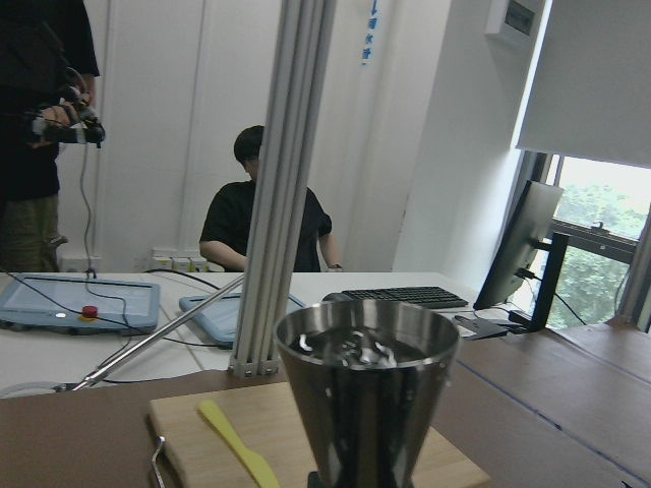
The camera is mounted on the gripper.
depth order point 368,31 vs point 13,216 - farther: point 368,31
point 308,385 depth estimate: 0.6 ft
distance from camera to point 174,343: 3.1 ft
point 204,149 depth (from camera): 8.3 ft
spatial distance point 134,195 to point 13,216: 3.7 ft
distance point 204,149 to point 370,251: 3.5 ft
point 134,195 distance to camera: 7.9 ft
